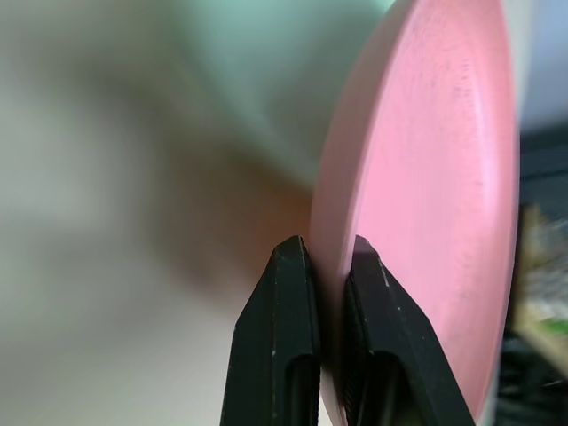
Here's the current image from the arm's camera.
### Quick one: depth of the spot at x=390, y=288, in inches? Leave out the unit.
2.7

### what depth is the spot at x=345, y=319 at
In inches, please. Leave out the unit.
2.7

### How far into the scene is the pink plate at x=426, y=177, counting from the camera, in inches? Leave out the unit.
6.4

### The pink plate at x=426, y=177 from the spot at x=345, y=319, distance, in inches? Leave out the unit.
4.5

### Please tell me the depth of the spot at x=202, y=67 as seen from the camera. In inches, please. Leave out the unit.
5.7

